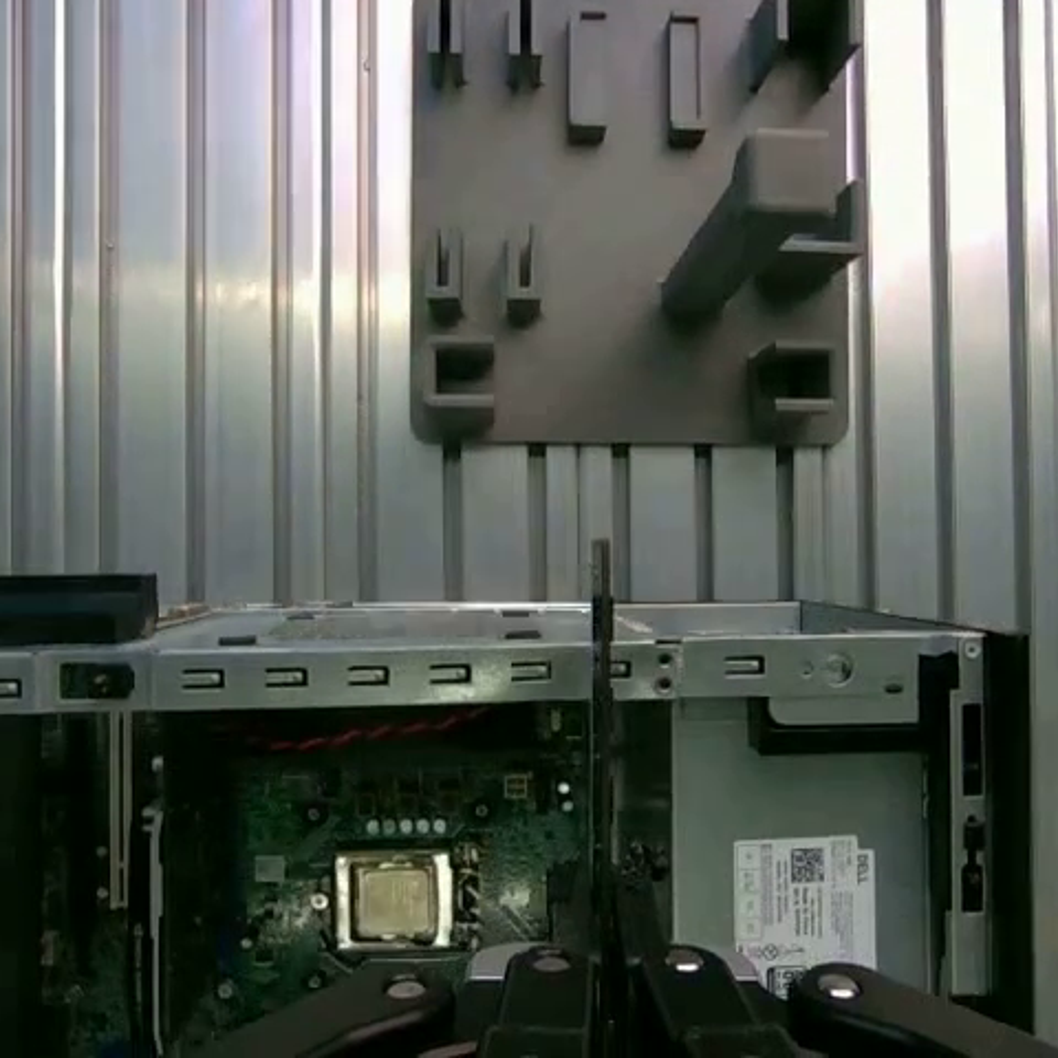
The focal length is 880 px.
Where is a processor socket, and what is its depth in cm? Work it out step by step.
Pixel: (393, 893)
Edges: (336, 901), (452, 901)
Size in pixels = 452 - 336 = 116 px
Actual size ≈ 5.1 cm
Distance from the camera = focal length · actual size / size in pixels = 880 · 5.1 / 116 = 38.7 cm
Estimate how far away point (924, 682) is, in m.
0.25
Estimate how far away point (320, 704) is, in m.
0.24
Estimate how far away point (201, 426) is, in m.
0.40
